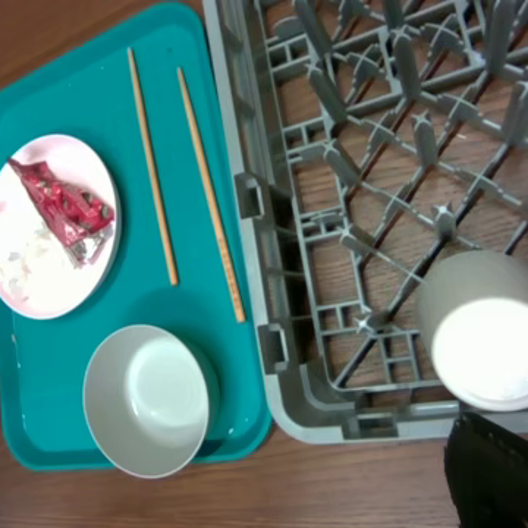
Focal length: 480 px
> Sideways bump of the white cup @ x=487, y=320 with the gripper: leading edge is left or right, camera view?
right
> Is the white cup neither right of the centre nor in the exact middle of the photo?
no
